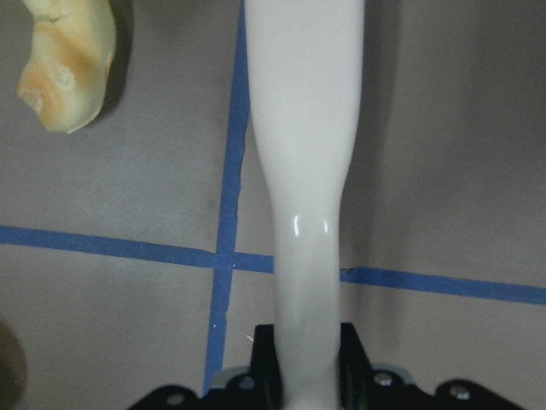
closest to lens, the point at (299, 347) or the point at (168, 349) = The point at (299, 347)
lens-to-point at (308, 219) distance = 5.1 inches
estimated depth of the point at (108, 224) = 8.1 inches
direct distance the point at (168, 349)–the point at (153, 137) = 4.6 inches
